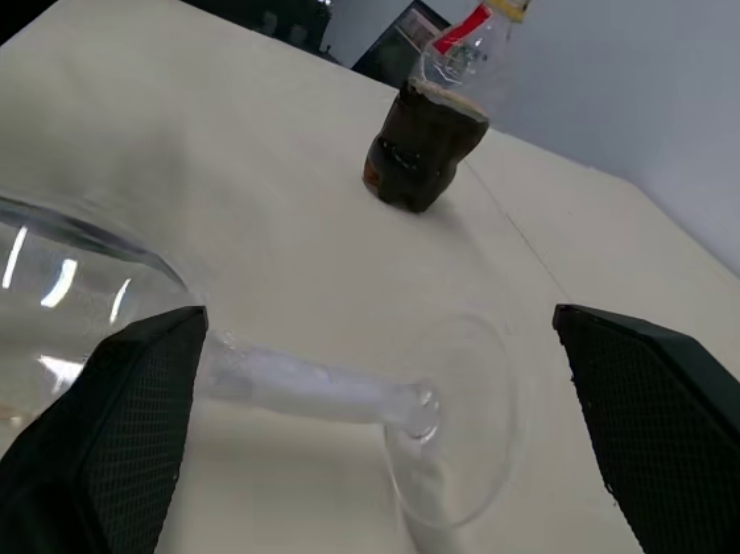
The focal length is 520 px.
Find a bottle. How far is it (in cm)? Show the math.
Pixel: (449, 99)
Opposite edges: (412, 70), (491, 115)
Span in the image = sqrt((491 - 412)^2 + (115 - 70)^2) = 91 px
Physical span: about 5.8 cm
Distance from the camera = focal length * physical span / span in the image = 520 * 5.8 / 91 = 33.1 cm
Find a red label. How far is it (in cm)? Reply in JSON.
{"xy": [478, 17], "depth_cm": 30.3}
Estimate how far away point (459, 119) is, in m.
0.323
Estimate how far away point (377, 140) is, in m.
0.348
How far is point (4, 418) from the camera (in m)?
0.146
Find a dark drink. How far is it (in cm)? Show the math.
Pixel: (434, 127)
Opposite edges: (395, 204), (451, 94)
Span in the image = sqrt((451 - 395)^2 + (204 - 94)^2) = 123 px
Physical span: about 8.0 cm
Distance from the camera = focal length * physical span / span in the image = 520 * 8.0 / 123 = 33.8 cm
